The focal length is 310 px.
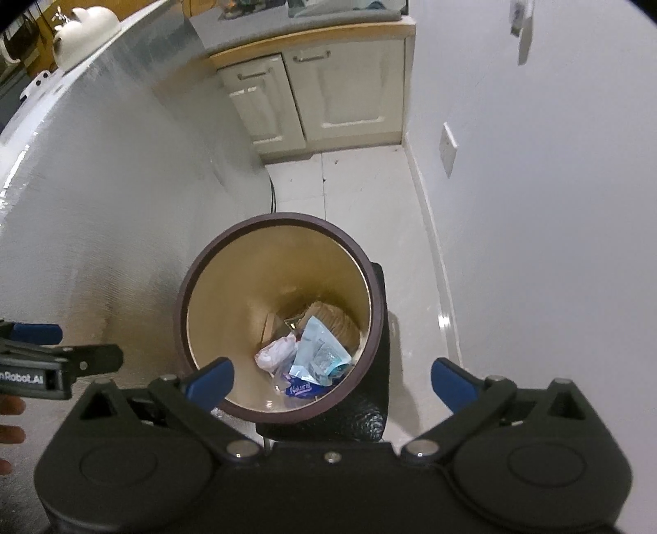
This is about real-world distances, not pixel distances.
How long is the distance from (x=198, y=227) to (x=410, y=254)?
60.7cm

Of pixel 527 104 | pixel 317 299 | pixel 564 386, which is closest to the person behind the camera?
pixel 564 386

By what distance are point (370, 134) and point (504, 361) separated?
884 mm

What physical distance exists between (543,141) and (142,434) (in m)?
0.409

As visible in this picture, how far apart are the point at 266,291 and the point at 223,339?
0.385 feet

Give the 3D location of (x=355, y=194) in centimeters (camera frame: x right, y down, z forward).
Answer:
(6.4, -30.3, 99.7)

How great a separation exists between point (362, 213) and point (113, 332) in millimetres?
808

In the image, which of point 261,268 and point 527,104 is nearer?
point 527,104

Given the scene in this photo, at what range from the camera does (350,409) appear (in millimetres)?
537

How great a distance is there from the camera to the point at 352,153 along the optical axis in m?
1.064

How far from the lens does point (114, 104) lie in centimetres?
30.6

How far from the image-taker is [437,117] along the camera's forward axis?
0.626 meters

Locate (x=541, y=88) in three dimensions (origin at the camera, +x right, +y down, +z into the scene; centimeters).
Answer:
(23.2, -22.2, 23.2)

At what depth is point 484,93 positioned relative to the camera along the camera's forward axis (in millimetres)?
372

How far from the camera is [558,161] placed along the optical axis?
24.8 cm

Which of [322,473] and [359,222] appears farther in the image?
[359,222]

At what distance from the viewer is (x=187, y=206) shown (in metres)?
0.516

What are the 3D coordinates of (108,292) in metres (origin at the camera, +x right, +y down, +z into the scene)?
(-0.295, 0.009, 0.316)

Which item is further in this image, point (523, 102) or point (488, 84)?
point (488, 84)

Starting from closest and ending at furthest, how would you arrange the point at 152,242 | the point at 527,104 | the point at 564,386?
the point at 564,386 < the point at 527,104 < the point at 152,242

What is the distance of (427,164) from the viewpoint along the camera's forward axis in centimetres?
80.7

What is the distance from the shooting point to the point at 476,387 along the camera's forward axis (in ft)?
0.297

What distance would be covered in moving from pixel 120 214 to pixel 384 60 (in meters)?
0.796
